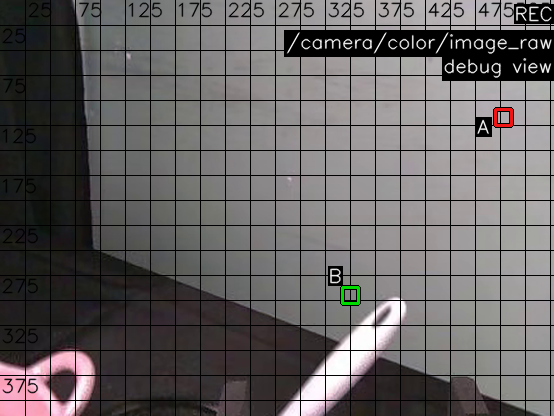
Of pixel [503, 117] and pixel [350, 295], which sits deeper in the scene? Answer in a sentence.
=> That's pixel [350, 295].
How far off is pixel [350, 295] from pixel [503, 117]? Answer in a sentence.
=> My estimate is 37.1 cm.
